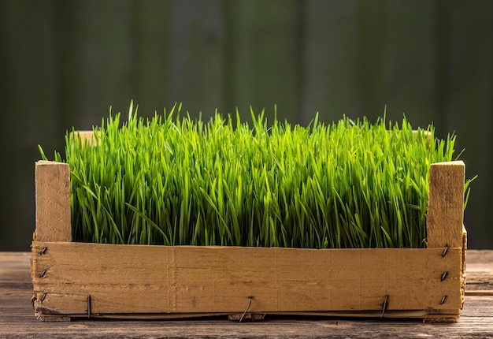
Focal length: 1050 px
Q1. dist the crate corner post at (447, 219) to the wooden crate at (246, 268)? Tell me briefly.
A1. ~16.7 cm

Q2. I need the length of the crate corner post at (447, 219). Tell me briefly.
A2. 12.5 cm, roughly.

Q3. real length of the wooden crate at (246, 268)? Tell me briefly.
A3. About 35.1 cm.

